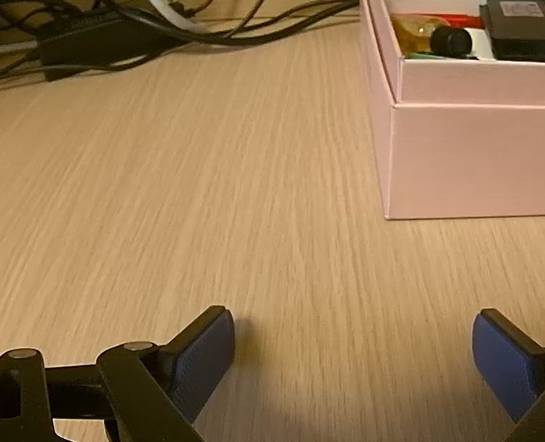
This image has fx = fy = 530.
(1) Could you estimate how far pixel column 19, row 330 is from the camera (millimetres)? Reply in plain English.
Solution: The camera is separated from pixel column 19, row 330 by 180 mm.
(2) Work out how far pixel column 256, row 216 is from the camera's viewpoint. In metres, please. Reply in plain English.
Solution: Seen from the camera, pixel column 256, row 216 lies at a depth of 0.219 m.
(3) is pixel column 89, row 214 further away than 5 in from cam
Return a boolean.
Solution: true
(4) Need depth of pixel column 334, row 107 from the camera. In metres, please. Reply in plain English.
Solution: In camera coordinates, pixel column 334, row 107 has a depth of 0.286 m.
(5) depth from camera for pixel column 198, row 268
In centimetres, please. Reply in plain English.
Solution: In camera coordinates, pixel column 198, row 268 has a depth of 19.8 cm.
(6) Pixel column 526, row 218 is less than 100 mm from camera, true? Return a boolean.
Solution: false
